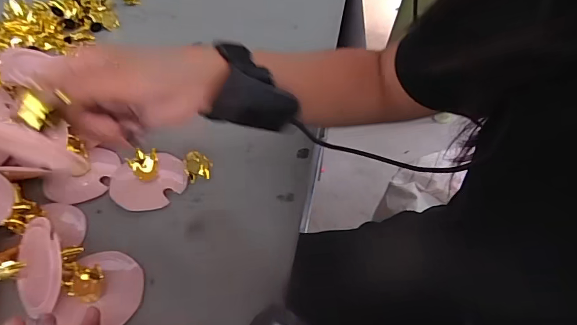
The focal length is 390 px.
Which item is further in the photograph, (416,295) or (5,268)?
(416,295)

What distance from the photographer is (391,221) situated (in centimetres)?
49.8

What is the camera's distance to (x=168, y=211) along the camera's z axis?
385 mm

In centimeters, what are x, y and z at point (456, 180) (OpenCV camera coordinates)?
(30.6, 3.3, 70.8)

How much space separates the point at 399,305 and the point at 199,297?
8.56 inches

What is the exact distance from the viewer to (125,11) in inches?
26.55

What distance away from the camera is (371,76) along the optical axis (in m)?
0.36

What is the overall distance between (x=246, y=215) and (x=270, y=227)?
27 mm

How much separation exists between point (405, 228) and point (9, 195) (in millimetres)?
409

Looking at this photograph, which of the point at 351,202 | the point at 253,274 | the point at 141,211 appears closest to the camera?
the point at 253,274

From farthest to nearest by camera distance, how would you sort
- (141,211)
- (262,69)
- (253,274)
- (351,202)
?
1. (351,202)
2. (141,211)
3. (253,274)
4. (262,69)

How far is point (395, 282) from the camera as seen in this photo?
429 millimetres

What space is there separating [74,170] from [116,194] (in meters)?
0.06

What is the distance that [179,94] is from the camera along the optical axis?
0.947 feet

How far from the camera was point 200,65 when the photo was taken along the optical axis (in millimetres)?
293

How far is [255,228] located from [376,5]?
7.866ft

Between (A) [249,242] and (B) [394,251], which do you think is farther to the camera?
(B) [394,251]

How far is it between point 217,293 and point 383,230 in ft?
0.78

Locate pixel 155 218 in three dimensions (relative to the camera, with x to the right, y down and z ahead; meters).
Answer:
(-0.130, 0.054, 0.380)

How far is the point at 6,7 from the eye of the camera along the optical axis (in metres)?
0.63

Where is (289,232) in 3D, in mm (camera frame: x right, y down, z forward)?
(1, 67, 371)

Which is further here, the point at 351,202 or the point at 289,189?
the point at 351,202

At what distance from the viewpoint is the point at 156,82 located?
0.916 feet
